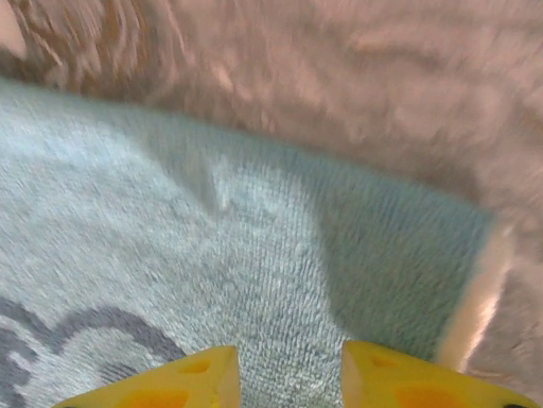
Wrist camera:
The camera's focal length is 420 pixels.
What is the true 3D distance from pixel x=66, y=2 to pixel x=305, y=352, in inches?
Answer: About 4.7 in
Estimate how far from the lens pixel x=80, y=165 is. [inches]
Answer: About 4.6 in
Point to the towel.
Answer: x=158, y=239
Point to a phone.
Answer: The camera can't see the phone from here.
